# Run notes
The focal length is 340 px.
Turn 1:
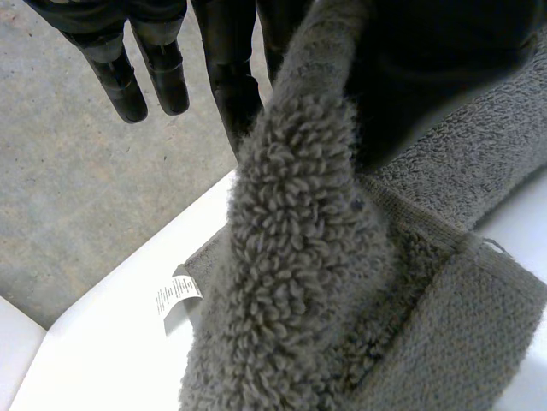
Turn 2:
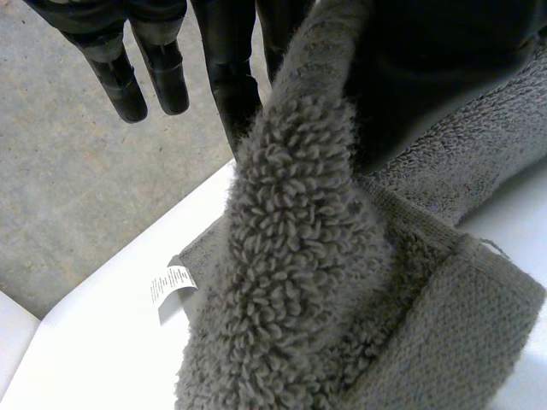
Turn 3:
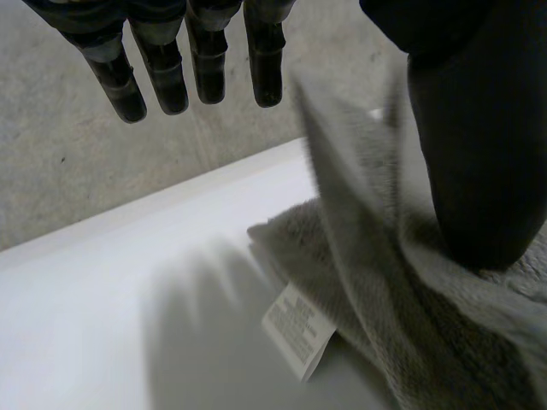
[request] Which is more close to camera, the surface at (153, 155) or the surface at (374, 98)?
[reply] surface at (153, 155)
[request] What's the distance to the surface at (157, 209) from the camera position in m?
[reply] 0.458
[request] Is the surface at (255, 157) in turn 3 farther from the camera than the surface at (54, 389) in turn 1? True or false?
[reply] True
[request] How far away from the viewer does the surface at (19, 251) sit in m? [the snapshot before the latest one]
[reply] 0.569
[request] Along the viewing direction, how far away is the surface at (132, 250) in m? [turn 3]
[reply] 0.331
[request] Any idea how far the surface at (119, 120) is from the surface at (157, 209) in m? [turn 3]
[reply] 0.190
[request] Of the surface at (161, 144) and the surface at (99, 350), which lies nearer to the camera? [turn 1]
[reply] surface at (99, 350)
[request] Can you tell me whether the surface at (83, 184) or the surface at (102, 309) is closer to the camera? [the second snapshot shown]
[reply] surface at (102, 309)
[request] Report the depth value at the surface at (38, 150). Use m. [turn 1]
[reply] 0.555
